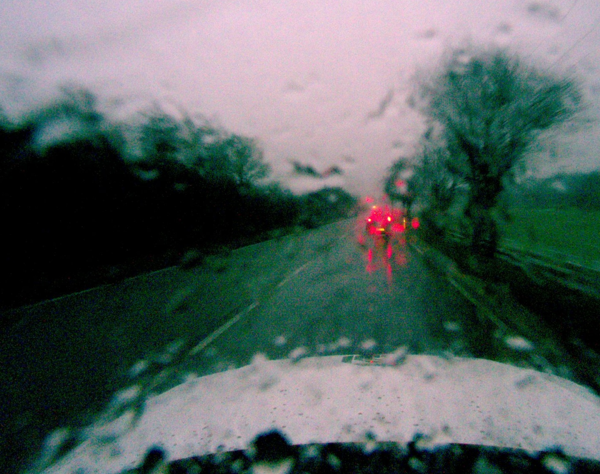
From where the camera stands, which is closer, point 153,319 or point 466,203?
point 153,319

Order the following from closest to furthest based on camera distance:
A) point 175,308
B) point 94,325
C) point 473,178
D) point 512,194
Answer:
point 94,325 → point 175,308 → point 512,194 → point 473,178

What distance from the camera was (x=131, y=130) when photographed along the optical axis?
20.5 meters

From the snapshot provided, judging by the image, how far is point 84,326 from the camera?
600 cm

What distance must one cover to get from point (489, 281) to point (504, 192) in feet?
39.5

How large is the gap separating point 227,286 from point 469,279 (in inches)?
205

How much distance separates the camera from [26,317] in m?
6.70

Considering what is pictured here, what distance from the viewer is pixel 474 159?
18.3 metres

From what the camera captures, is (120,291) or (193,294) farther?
(120,291)

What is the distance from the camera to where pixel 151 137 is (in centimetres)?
2010

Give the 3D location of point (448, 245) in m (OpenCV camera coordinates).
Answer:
(6.34, 0.37, 15.41)

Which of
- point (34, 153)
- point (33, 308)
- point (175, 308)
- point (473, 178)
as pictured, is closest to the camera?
point (175, 308)

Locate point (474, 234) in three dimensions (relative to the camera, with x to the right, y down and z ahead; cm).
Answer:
(1053, -14, 2141)

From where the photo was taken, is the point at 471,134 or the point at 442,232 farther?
the point at 442,232

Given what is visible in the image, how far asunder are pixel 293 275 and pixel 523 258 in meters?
19.8

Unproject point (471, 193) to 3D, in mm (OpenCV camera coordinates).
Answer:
(10307, -2566, 21272)

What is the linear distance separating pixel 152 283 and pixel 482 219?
1843 centimetres

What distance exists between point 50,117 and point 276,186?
5692cm

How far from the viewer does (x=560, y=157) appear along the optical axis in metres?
17.5

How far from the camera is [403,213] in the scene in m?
32.9

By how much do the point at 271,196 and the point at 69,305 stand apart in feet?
220

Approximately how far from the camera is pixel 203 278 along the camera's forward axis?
9535 mm

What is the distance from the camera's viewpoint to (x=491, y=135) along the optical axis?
694 inches
